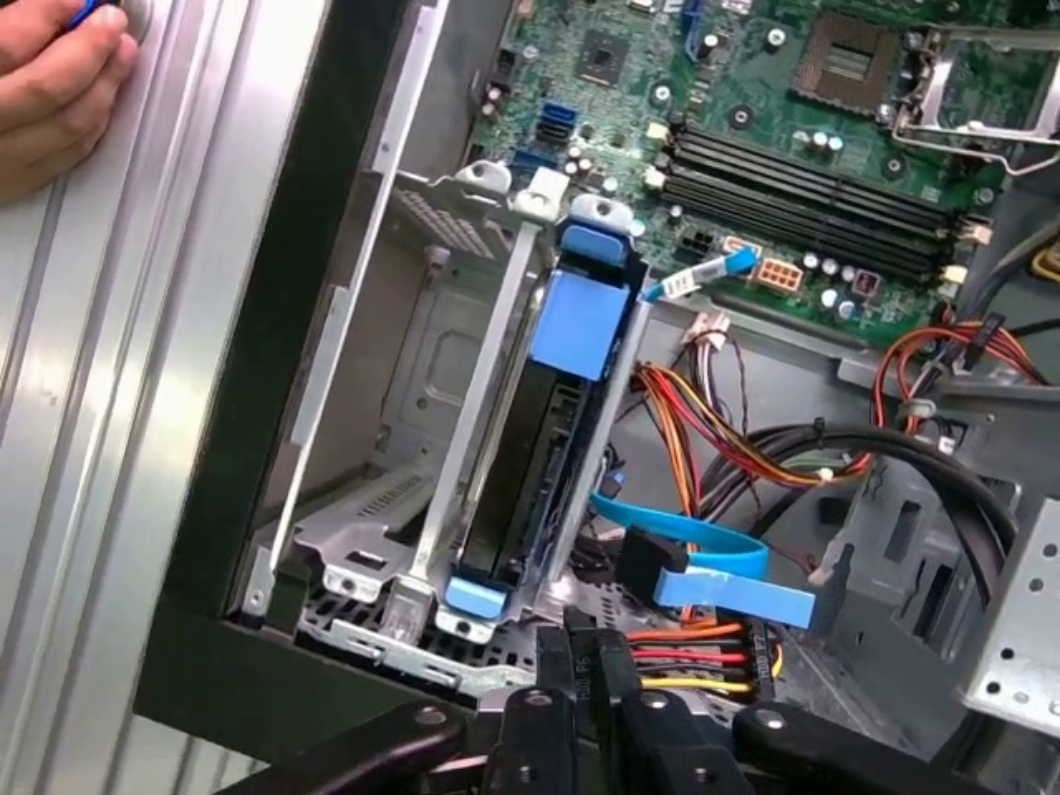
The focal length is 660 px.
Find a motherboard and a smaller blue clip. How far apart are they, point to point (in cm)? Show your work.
Motherboard: at (795, 133), depth ~ 30.8 cm
Smaller blue clip: at (471, 592), depth ~ 18.5 cm
Gap across the image ~ 23.1 cm
Depth gap = 30.8 - 18.5 = 12.3 cm
Total distance = sqrt(gap across the image**2 + depth gap**2) = sqrt(23.1**2 + 12.3**2) = 26.2 cm
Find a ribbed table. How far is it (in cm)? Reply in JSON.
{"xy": [101, 496], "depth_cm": 36.6}
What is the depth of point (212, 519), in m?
0.176
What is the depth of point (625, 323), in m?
0.191
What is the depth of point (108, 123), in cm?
35.0
